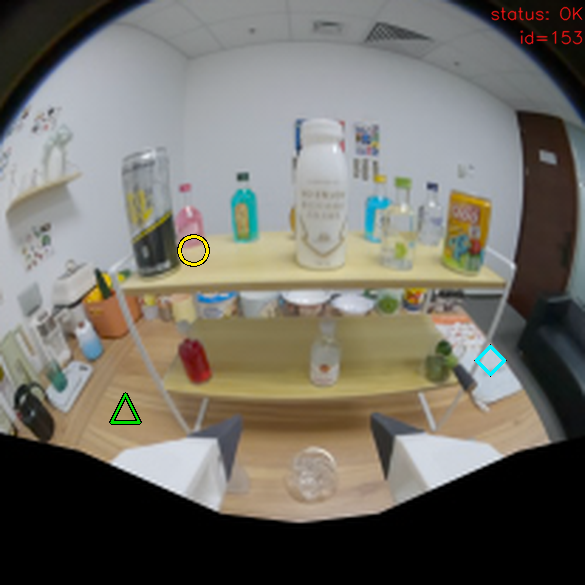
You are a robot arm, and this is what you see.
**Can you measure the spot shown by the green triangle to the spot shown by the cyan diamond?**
94.9cm

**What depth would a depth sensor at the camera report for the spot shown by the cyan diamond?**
49.5cm

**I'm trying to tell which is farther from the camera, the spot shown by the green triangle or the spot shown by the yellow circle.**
The spot shown by the green triangle

